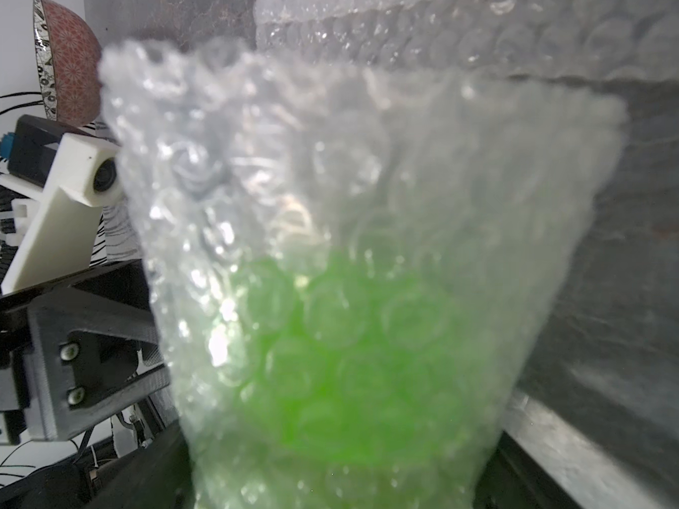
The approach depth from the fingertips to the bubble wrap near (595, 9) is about 3.0 centimeters.
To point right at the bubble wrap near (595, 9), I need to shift 6.0 centimeters right and 9.8 centimeters up.
